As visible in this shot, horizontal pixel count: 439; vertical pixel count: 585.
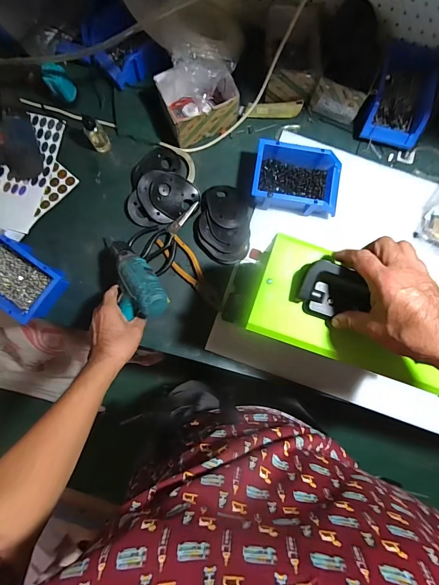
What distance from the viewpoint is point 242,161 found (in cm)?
73.5

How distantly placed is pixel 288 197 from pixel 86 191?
0.43 m

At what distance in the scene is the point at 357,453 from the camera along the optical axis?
1.45m

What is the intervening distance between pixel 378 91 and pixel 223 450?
2.355 feet

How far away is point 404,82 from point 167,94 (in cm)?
50.3

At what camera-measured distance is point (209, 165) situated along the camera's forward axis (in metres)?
0.74

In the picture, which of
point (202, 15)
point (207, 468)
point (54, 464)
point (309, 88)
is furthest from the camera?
point (309, 88)

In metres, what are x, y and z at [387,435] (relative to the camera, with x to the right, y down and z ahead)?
(0.742, 0.636, 1.454)

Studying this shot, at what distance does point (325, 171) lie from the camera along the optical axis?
2.314ft

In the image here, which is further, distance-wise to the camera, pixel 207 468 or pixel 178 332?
pixel 178 332

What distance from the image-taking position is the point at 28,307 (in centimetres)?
64.5

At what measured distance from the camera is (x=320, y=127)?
733 mm

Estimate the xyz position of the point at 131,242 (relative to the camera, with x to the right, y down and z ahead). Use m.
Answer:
(-0.186, -0.106, 0.698)

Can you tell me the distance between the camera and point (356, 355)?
49.0cm

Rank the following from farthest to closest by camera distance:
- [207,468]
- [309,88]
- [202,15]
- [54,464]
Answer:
[309,88] > [202,15] > [54,464] > [207,468]

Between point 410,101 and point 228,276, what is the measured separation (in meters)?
0.54

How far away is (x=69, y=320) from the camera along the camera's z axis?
72.2cm

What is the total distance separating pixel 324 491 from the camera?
11.50 inches

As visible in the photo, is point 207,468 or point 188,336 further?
point 188,336

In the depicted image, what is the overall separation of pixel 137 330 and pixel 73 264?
259 millimetres

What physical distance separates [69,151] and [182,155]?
0.26 metres

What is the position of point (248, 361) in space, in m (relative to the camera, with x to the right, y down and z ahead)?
(0.062, 0.149, 0.711)
